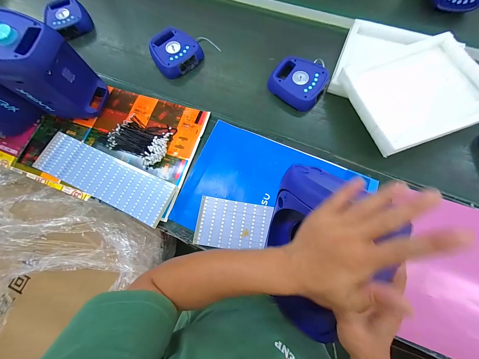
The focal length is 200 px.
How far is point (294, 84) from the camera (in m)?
0.65
